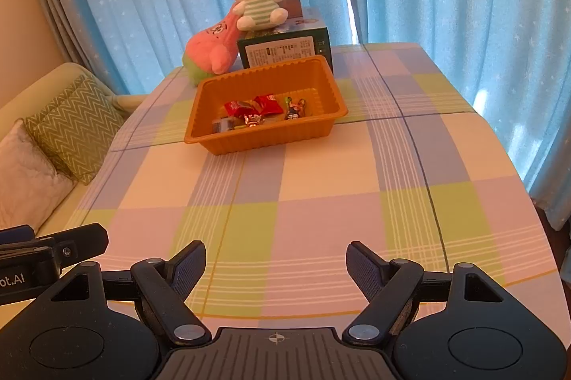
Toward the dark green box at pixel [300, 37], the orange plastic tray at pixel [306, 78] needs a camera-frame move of 1.3cm to the left, 9.3cm up and 1.0cm back.
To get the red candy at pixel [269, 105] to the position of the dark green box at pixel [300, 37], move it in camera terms 6.5cm to the right, 16.0cm up and 2.5cm forward.
